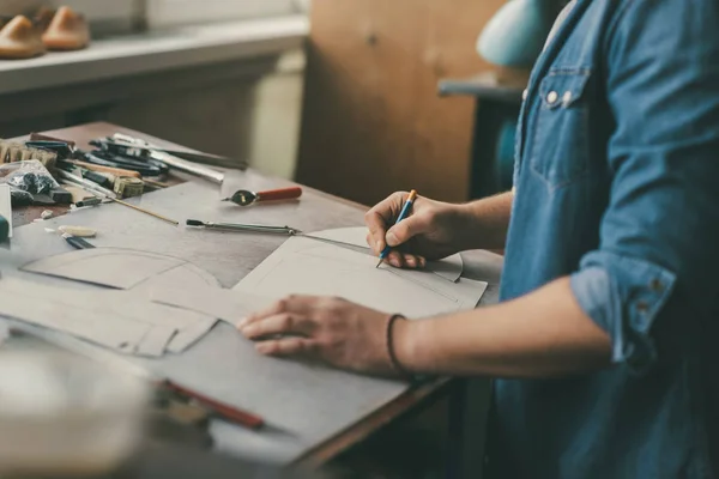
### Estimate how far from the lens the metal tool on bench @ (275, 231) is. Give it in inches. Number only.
66.1

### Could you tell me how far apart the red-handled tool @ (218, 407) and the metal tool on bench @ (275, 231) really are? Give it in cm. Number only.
44.8

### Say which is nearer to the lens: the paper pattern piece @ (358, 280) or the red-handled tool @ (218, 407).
red-handled tool

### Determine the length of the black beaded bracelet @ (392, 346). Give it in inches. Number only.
2.4

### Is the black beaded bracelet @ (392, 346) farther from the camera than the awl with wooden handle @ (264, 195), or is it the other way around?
awl with wooden handle

